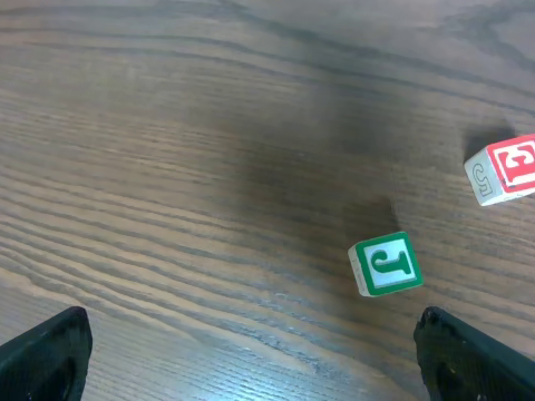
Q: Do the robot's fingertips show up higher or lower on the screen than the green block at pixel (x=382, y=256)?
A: lower
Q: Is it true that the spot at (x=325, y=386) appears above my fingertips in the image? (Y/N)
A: N
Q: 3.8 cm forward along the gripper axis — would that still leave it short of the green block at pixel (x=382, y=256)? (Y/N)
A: Y
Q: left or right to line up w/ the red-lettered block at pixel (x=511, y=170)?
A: right
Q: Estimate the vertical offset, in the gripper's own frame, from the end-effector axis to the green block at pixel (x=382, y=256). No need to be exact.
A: down: 4 cm
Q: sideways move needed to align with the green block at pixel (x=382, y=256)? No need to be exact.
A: right: 7 cm
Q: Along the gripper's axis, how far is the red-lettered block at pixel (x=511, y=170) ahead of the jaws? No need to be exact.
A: about 12 cm
